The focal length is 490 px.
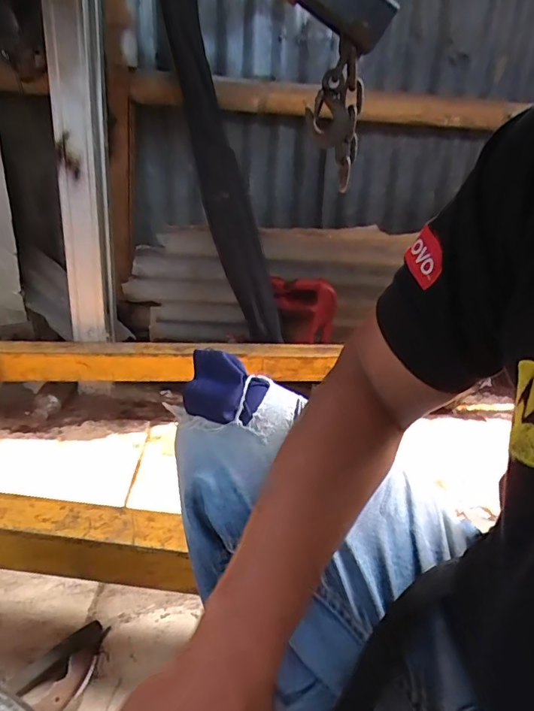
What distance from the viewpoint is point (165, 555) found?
2.043 feet

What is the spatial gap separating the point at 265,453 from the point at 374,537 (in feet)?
0.369

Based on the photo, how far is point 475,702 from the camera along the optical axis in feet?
1.027

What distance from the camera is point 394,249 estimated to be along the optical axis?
1.322 meters

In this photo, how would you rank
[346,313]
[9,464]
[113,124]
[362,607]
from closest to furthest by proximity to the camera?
[362,607], [9,464], [113,124], [346,313]

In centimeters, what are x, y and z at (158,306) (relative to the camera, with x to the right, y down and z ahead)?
(-32.5, -14.7, 145.8)

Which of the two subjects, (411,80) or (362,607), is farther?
(411,80)

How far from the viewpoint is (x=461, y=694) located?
319mm

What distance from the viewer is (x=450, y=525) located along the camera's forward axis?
0.426 m

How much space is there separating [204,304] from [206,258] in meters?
0.151

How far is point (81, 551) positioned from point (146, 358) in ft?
1.789

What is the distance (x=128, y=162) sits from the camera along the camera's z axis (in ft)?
4.000

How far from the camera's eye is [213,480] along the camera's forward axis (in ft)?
1.383

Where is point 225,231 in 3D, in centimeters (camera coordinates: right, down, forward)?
(-11.0, -32.6, 128.5)

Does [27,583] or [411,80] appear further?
[411,80]

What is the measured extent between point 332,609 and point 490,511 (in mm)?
714

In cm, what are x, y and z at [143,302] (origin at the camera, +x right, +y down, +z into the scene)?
(-37.2, -15.9, 146.8)

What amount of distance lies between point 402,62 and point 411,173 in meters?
0.300

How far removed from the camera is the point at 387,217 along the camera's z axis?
60.19 inches

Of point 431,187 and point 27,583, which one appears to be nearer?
point 27,583

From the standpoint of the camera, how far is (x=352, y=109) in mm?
717

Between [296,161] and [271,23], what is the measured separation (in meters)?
0.335

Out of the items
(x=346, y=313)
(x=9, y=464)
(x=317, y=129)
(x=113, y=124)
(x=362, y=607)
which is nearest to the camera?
(x=362, y=607)
